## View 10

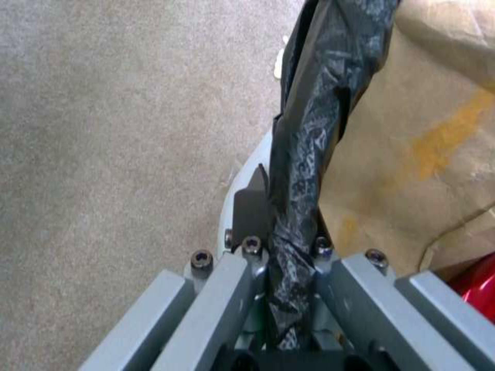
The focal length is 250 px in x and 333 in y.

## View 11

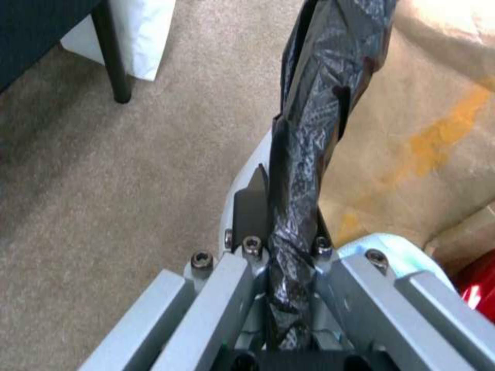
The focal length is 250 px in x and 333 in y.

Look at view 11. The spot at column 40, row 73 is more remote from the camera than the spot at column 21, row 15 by twenty centimetres.
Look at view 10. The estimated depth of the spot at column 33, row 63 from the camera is thirty-five centimetres.
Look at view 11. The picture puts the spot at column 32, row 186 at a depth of thirty-five centimetres.
